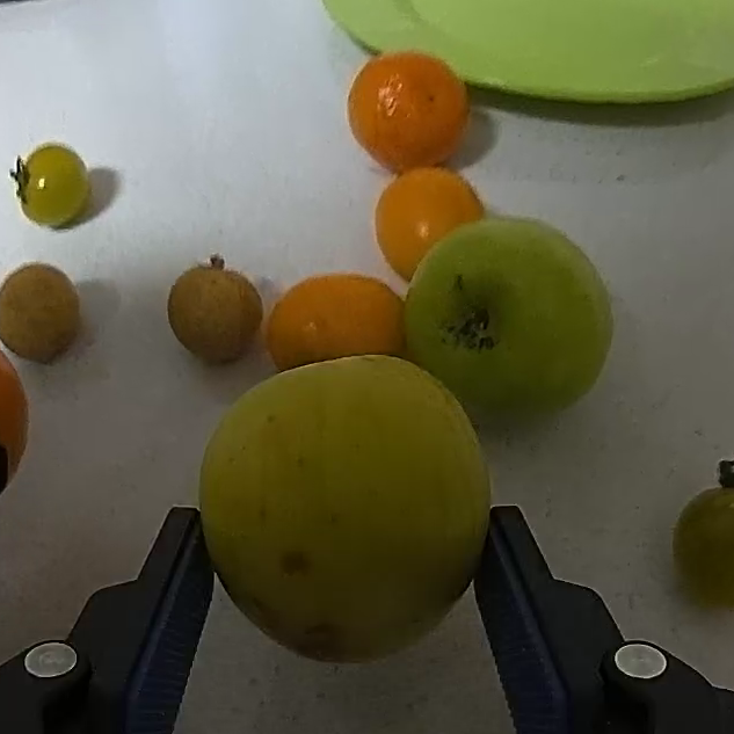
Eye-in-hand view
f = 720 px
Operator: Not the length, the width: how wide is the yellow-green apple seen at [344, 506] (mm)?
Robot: Approximately 42 millimeters.
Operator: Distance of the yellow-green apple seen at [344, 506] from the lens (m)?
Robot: 0.087 meters, roughly.
